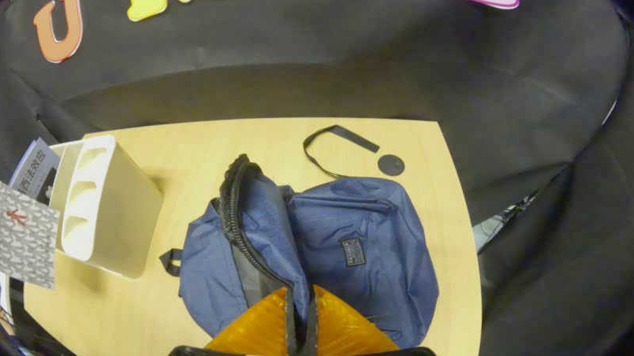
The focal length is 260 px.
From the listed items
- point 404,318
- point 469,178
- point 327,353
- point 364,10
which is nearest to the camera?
point 327,353

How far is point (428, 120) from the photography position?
554 millimetres

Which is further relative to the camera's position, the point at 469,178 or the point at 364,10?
the point at 469,178

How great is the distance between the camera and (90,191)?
11.45 inches

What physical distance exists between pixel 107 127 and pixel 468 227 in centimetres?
102.2

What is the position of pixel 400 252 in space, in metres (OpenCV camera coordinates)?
(0.123, 0.122, 0.341)

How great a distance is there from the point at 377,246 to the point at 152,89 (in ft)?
2.046

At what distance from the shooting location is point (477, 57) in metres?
0.350

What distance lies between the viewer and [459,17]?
28.9 centimetres

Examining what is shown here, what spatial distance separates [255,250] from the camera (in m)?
0.145

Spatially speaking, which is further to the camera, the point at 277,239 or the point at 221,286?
the point at 221,286

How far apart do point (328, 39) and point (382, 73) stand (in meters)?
0.127

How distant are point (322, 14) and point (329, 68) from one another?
123mm

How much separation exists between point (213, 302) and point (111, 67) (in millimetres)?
644

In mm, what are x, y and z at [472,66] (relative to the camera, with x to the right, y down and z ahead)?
(298, -240, 372)

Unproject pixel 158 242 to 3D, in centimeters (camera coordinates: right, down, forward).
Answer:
(-30.1, 13.8, 40.0)

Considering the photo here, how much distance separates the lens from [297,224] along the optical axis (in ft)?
1.252

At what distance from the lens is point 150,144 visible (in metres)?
0.562

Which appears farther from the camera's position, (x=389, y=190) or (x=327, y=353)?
(x=389, y=190)

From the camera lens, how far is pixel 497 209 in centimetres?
75.3

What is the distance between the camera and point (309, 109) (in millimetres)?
553

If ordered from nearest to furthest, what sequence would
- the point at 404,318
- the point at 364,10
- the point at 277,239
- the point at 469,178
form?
the point at 277,239
the point at 404,318
the point at 364,10
the point at 469,178

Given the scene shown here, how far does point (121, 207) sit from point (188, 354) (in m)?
0.383
